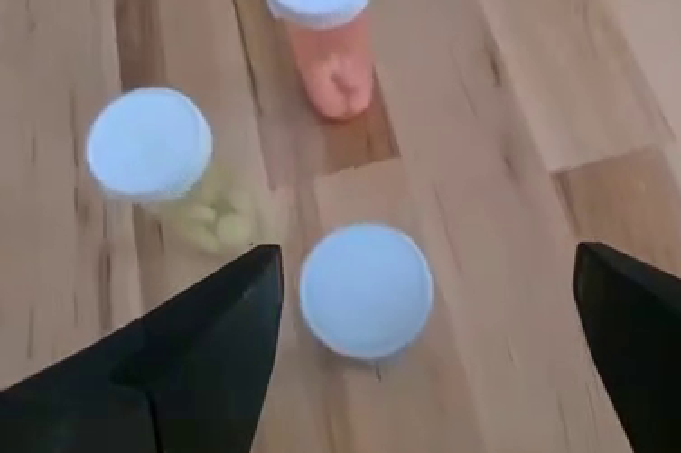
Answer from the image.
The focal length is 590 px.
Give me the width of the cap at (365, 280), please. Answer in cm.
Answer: The cap at (365, 280): about 2.5 centimetres.
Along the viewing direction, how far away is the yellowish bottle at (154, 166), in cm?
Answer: That's 12.3 centimetres.
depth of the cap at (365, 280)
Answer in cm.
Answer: Close to 11.3 centimetres.
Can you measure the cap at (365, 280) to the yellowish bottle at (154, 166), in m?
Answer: About 0.051 metres apart.
